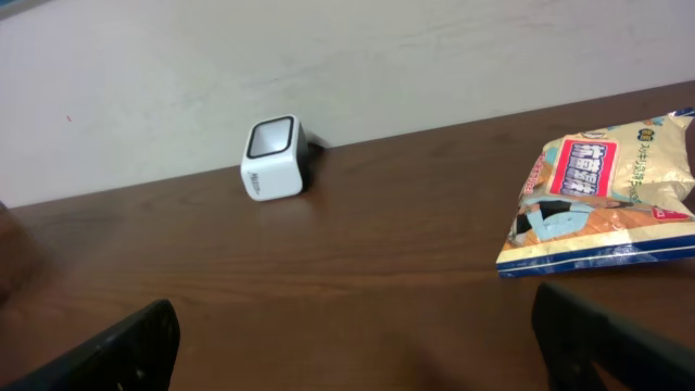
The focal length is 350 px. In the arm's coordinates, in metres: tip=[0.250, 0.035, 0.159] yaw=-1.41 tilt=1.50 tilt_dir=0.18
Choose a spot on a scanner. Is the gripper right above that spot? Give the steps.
Scanner: pixel (273, 160)
Spot straight below the gripper: below the image
Offset right in the image ≈ -0.128 m
Offset up in the image ≈ 0.385 m
Image right, in the arm's axes = (cos(yaw), sin(yaw)) = (cos(-1.41), sin(-1.41)) = (0.160, -0.987)
Image up, in the arm's axes = (-sin(yaw), cos(yaw)) = (0.987, 0.160)
Move = offset right × image right + offset up × image up = -0.128 × (0.160, -0.987) + 0.385 × (0.987, 0.160) = (0.360, 0.188) m
New position = tip + move = (0.250, 0.035) + (0.360, 0.188) = (0.610, 0.223) m
Distance to move = √(0.360² + 0.188²) = 0.406 m
Lined up (within 0.02 m)? 0.406 ≥ 0.02, so no
